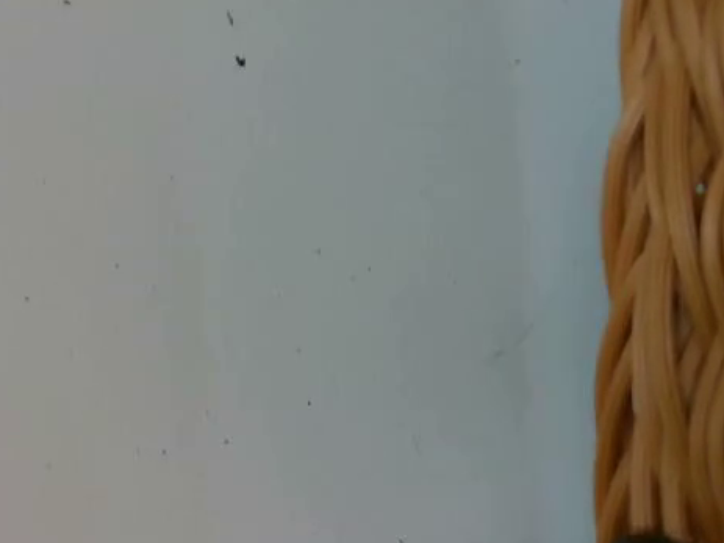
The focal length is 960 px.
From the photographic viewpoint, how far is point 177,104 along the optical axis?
236 mm

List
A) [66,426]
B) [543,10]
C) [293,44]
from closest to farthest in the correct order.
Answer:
[66,426] < [293,44] < [543,10]

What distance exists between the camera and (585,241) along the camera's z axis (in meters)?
0.318

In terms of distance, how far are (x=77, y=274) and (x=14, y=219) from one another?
18mm

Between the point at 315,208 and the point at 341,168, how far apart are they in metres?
0.015

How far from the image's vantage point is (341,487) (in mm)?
251

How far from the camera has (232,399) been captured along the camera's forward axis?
0.773 feet

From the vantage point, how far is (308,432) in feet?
0.813

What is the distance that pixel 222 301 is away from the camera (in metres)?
0.237

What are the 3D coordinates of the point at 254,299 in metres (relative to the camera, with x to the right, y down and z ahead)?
(-0.027, 0.007, 0.243)

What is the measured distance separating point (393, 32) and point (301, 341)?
0.096 meters

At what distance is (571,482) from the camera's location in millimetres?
300

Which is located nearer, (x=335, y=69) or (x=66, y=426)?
(x=66, y=426)

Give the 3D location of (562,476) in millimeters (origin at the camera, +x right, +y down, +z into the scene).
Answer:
(63, 64, 298)

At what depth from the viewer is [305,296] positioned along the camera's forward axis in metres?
0.252

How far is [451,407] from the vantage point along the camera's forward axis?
0.906 feet

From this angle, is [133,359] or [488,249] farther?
[488,249]

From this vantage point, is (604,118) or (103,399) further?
(604,118)

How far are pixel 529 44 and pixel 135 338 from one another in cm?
16.5

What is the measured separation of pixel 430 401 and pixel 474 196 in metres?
0.064

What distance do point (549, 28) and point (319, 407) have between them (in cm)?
15.2

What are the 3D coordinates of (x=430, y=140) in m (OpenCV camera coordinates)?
(0.020, -0.038, 0.284)

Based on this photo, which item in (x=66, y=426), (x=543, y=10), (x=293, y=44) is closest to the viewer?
(x=66, y=426)
